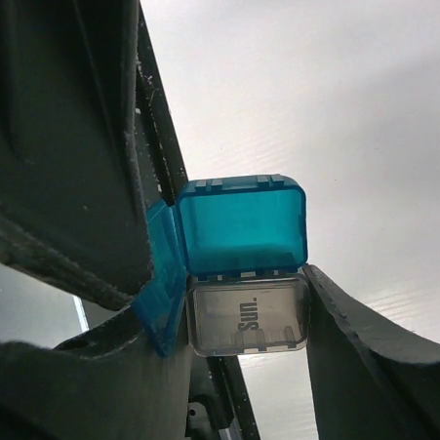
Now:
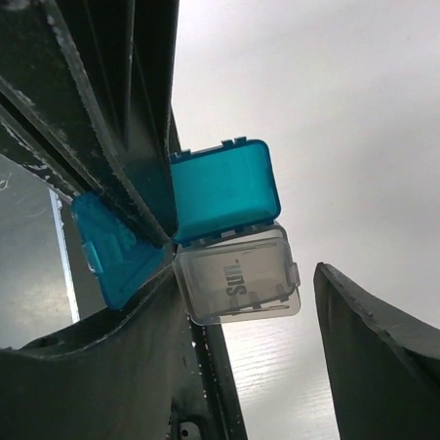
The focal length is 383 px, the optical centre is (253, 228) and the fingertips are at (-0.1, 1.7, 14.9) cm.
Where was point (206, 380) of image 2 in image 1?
[211, 361]
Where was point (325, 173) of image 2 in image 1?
[331, 144]
